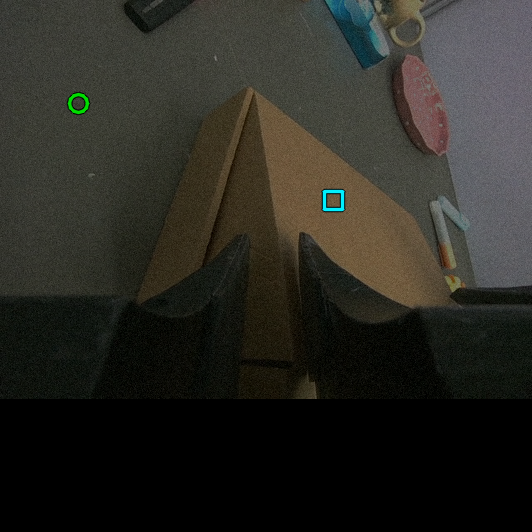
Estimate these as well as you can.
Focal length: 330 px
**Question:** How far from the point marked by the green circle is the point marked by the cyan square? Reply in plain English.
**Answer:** approx 17.8 cm

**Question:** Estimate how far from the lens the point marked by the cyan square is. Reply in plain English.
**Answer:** Approximately 22.1 cm.

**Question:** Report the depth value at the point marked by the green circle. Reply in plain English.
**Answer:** Somewhere near 20.7 cm.

